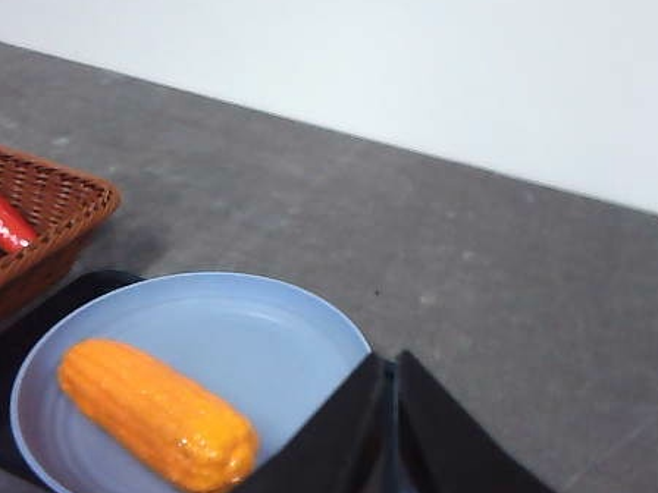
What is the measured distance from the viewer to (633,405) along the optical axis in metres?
0.448

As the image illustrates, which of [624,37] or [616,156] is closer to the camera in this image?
[624,37]

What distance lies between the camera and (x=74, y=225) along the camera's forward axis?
459 mm

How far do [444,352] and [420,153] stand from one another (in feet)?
1.180

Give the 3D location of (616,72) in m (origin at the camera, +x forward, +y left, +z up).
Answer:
(0.656, -0.296, 0.180)

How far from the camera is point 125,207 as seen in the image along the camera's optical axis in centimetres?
60.8

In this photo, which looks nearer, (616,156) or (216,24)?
(616,156)

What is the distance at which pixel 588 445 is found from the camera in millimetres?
415

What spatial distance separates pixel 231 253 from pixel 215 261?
0.065 ft

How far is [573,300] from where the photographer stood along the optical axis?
0.550m

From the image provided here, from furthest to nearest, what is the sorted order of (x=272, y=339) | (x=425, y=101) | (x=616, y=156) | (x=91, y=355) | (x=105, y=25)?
(x=105, y=25)
(x=425, y=101)
(x=616, y=156)
(x=272, y=339)
(x=91, y=355)

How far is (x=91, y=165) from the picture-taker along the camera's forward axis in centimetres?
67.1

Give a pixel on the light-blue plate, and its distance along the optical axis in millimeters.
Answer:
[257,333], 459 millimeters

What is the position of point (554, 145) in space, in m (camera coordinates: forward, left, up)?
(0.715, -0.251, 0.112)

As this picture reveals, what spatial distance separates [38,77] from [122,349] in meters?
0.601

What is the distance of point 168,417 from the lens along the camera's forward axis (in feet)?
1.113

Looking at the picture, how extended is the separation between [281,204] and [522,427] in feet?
1.044

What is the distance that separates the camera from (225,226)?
1.961ft

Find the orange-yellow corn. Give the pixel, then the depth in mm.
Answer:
[159,413], 342 mm
